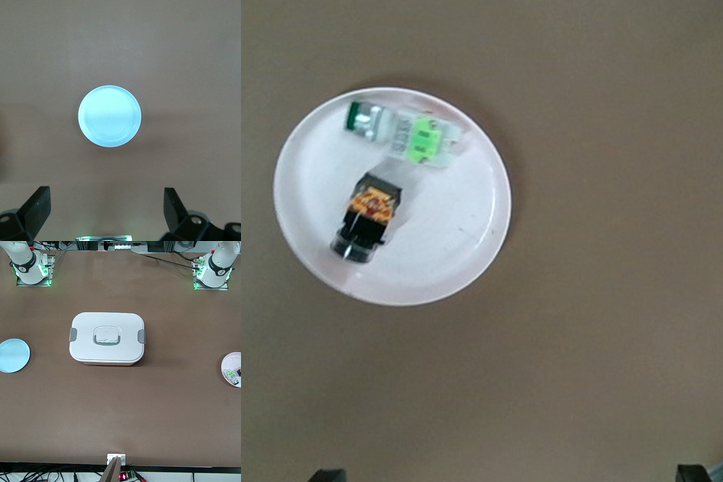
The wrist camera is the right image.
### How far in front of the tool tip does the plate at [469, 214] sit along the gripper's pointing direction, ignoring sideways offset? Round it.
~13 in

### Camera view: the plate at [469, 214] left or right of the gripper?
Left

